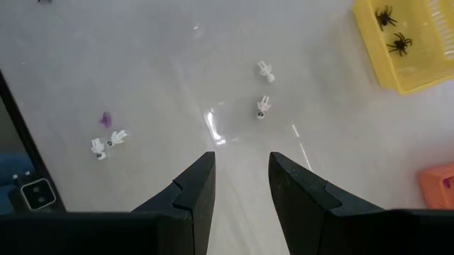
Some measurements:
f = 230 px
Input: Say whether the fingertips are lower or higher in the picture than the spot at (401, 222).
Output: The fingertips are higher in the picture.
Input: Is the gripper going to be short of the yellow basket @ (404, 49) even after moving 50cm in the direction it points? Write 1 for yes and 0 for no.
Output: 0
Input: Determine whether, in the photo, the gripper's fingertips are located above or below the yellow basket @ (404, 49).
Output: In the photo, the gripper's fingertips are below the yellow basket @ (404, 49).
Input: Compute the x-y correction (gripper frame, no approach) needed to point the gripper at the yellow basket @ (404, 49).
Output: It's 24.1cm to the right and 4.4cm up in the gripper's frame.
